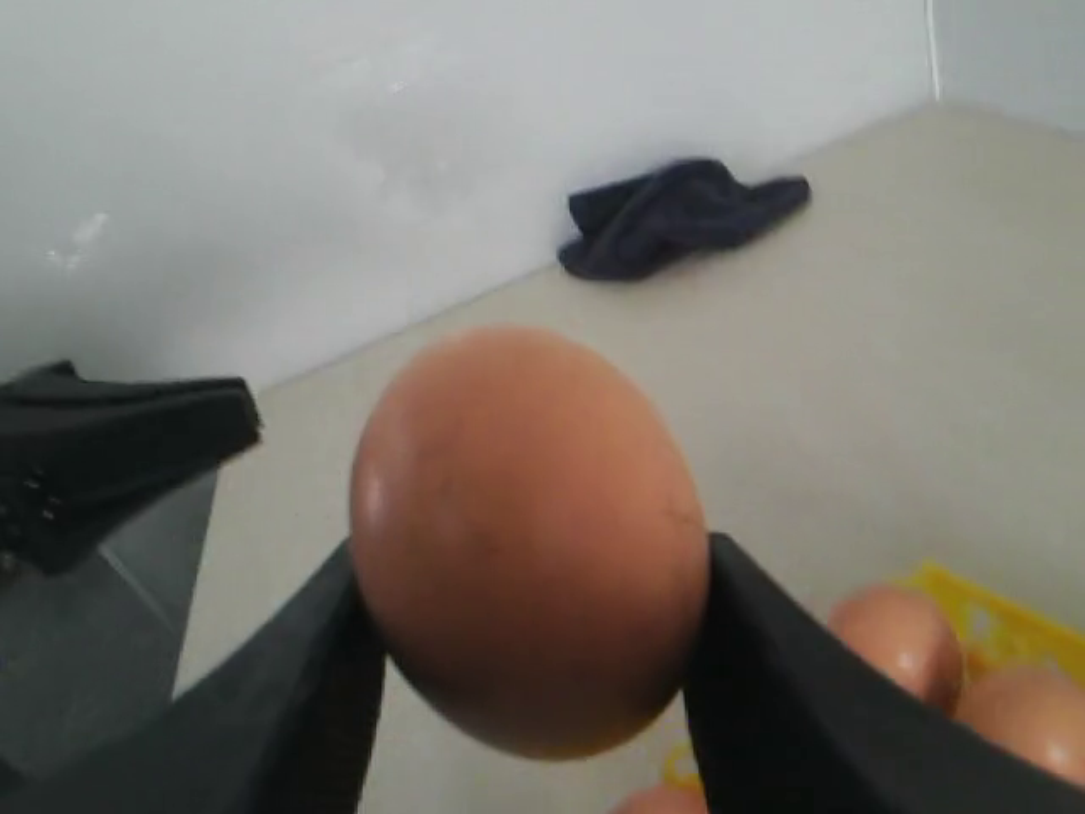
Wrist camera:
true width of the dark cloth ... 3.2 inches
the dark cloth camera distance ... 26.7 inches
true length of the dark cloth ... 8.4 inches
